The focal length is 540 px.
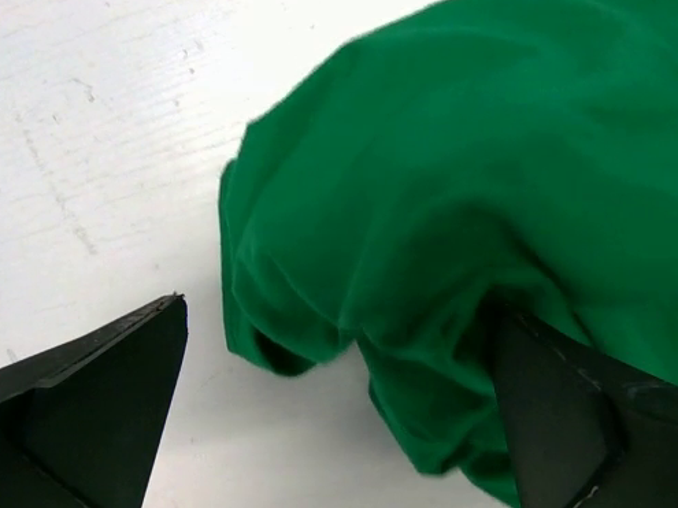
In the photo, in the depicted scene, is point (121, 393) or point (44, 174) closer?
point (121, 393)

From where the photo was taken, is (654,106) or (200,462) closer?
(654,106)

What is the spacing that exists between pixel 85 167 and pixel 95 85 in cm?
3.3

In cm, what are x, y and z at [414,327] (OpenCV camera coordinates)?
(2.1, 2.1, 15.0)

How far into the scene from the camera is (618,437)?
74mm

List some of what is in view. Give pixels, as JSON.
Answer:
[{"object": "green t-shirt", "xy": [541, 149]}]

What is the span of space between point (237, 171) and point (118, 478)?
11.3 cm

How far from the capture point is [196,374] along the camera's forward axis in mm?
236

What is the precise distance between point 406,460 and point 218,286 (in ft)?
0.366

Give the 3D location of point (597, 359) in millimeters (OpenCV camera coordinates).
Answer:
(48, 19, 97)

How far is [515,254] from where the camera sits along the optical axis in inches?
5.79

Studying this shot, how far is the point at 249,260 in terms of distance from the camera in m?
0.171

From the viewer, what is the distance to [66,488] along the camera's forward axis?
9.2cm

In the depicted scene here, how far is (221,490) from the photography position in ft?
0.806

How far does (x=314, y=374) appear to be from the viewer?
232 mm

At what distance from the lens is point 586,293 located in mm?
153

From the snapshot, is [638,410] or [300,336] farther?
[300,336]

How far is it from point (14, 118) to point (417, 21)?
167 millimetres
